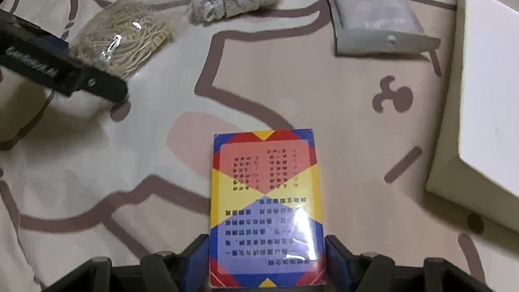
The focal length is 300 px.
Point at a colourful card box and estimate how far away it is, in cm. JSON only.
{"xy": [266, 206], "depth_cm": 14.3}
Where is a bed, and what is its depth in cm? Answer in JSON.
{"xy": [103, 170], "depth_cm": 19.5}
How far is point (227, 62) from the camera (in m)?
0.223
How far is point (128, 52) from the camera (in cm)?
21.8
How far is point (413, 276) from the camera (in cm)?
8.4
